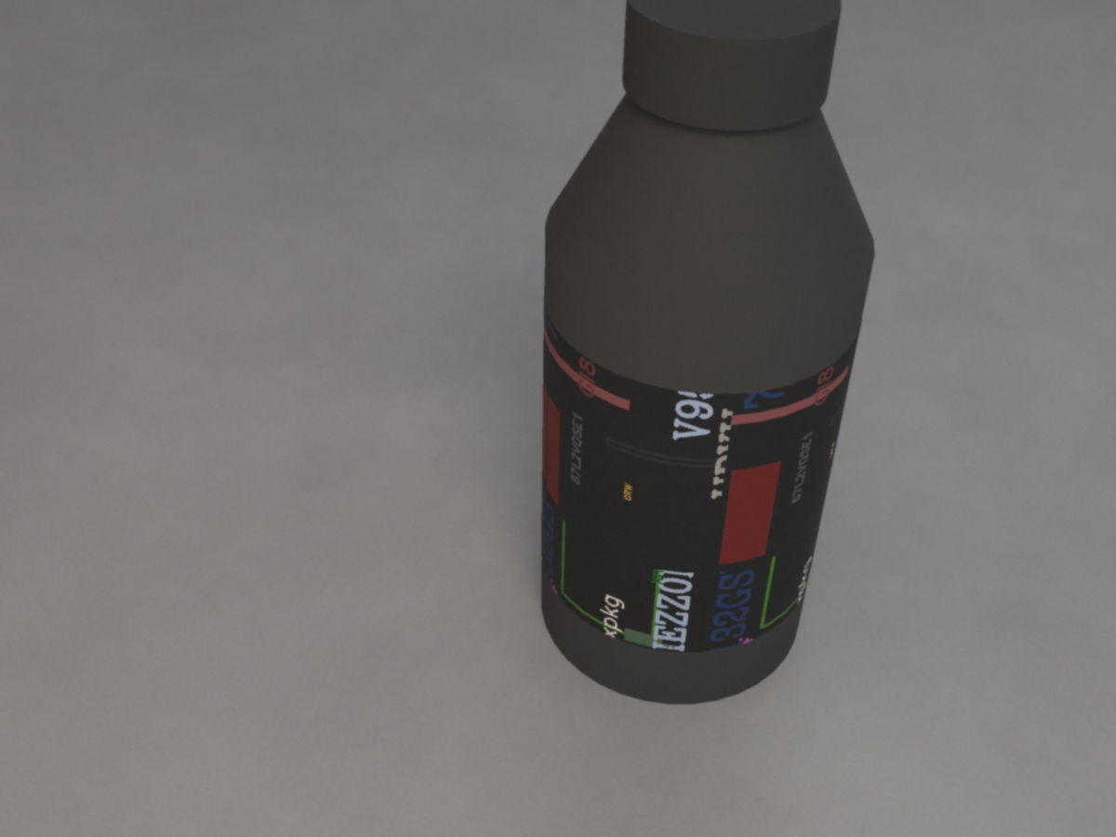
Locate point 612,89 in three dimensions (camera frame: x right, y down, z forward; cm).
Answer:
(1.9, -11.5, 44.0)

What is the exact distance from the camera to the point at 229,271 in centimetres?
34.8

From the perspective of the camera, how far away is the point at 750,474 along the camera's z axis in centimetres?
20.1

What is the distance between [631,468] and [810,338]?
3.6 centimetres

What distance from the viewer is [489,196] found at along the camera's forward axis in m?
0.381

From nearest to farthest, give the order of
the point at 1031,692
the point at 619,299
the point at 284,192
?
1. the point at 619,299
2. the point at 1031,692
3. the point at 284,192

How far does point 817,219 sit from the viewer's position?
0.600 ft

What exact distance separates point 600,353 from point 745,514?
1.48 inches

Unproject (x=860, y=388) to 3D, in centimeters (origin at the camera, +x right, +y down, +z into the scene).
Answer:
(7.5, -0.7, 31.2)

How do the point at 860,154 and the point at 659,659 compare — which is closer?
the point at 659,659

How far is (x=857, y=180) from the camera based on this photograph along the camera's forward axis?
393 mm

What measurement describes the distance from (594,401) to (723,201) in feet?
0.128

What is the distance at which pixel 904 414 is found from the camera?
0.997ft

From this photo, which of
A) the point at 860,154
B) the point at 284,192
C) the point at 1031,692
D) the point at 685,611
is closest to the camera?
the point at 685,611

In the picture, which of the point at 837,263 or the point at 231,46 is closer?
the point at 837,263

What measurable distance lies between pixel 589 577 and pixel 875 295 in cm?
15.7

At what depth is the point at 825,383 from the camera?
0.197m

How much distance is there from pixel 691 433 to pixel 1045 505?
124mm

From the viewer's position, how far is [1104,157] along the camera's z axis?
1.336 ft

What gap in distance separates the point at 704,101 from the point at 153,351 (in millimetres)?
193

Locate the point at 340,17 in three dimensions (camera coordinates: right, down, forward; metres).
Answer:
(-0.084, -0.154, 0.486)

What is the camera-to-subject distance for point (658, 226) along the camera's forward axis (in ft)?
0.593

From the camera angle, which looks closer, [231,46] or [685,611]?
[685,611]
